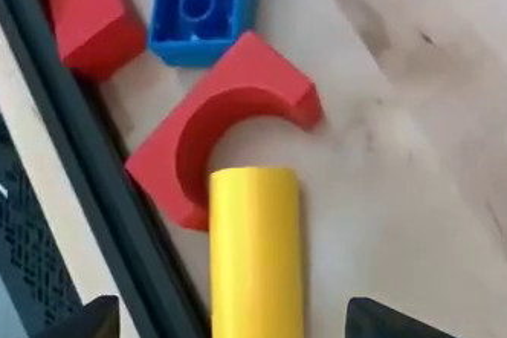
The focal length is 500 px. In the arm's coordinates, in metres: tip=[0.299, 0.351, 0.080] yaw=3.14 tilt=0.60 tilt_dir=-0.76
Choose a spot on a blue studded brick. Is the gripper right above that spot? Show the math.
Blue studded brick: at (205, 3)
Where the gripper would land: (287, 297)
Gap right in the picture ~ -0.029 m
Gap up in the picture ~ 0.101 m
Picture right, in the arm's axes = (cos(yaw), sin(yaw)) = (cos(3.14), sin(3.14)) = (-1.000, 0.002)
Picture up, in the arm's axes = (-sin(yaw), cos(yaw)) = (-0.002, -1.000)
Move = gap right * picture right + gap up * picture up = -0.029 * (-1.000, 0.002) + 0.101 * (-0.002, -1.000) = (0.029, -0.101) m
Target = tip + move = (0.299, 0.351) + (0.029, -0.101) = (0.328, 0.250) m
Distance to move = sqrt(0.029**2 + (-0.101)**2) = 0.105 m
Lined up (within 0.02 m)? 0.105 >= 0.02, so no
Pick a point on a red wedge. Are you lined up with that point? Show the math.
Red wedge: at (92, 9)
Where the gripper would land: (287, 297)
Gap right in the picture ~ -0.071 m
Gap up in the picture ~ 0.104 m
Picture right, in the arm's axes = (cos(yaw), sin(yaw)) = (cos(3.14), sin(3.14)) = (-1.000, 0.002)
Picture up, in the arm's axes = (-sin(yaw), cos(yaw)) = (-0.002, -1.000)
Move = gap right * picture right + gap up * picture up = -0.071 * (-1.000, 0.002) + 0.104 * (-0.002, -1.000) = (0.071, -0.104) m
Target = tip + move = (0.299, 0.351) + (0.071, -0.104) = (0.370, 0.247) m
Distance to move = sqrt(0.071**2 + (-0.104)**2) = 0.126 m
Lined up (within 0.02 m)? 0.126 >= 0.02, so no
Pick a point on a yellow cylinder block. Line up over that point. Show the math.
Yellow cylinder block: at (254, 266)
Where the gripper would land: (287, 297)
Gap right in the picture ~ -0.009 m
Gap up in the picture ~ 0.009 m
Picture right, in the arm's axes = (cos(yaw), sin(yaw)) = (cos(3.14), sin(3.14)) = (-1.000, 0.002)
Picture up, in the arm's axes = (-sin(yaw), cos(yaw)) = (-0.002, -1.000)
Move = gap right * picture right + gap up * picture up = -0.009 * (-1.000, 0.002) + 0.009 * (-0.002, -1.000) = (0.009, -0.009) m
Target = tip + move = (0.299, 0.351) + (0.009, -0.009) = (0.308, 0.342) m
Distance to move = sqrt(0.009**2 + (-0.009)**2) = 0.013 m
Lined up to begin with (within 0.02 m)? 0.013 < 0.02, so yes
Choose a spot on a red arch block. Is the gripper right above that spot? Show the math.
Red arch block: at (228, 113)
Where the gripper would land: (287, 297)
Gap right in the picture ~ -0.022 m
Gap up in the picture ~ 0.061 m
Picture right, in the arm's axes = (cos(yaw), sin(yaw)) = (cos(3.14), sin(3.14)) = (-1.000, 0.002)
Picture up, in the arm's axes = (-sin(yaw), cos(yaw)) = (-0.002, -1.000)
Move = gap right * picture right + gap up * picture up = -0.022 * (-1.000, 0.002) + 0.061 * (-0.002, -1.000) = (0.022, -0.061) m
Target = tip + move = (0.299, 0.351) + (0.022, -0.061) = (0.321, 0.290) m
Distance to move = sqrt(0.022**2 + (-0.061)**2) = 0.065 m
Lined up (within 0.02 m)? 0.065 >= 0.02, so no
